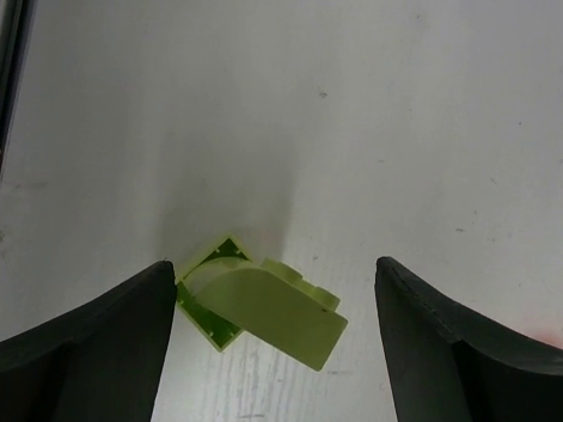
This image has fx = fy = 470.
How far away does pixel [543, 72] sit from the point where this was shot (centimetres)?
24.3
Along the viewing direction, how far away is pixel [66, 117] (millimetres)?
178
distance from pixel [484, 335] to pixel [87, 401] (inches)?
2.9
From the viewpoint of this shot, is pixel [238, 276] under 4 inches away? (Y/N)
N
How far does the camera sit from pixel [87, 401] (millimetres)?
87
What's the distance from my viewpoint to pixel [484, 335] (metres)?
0.084
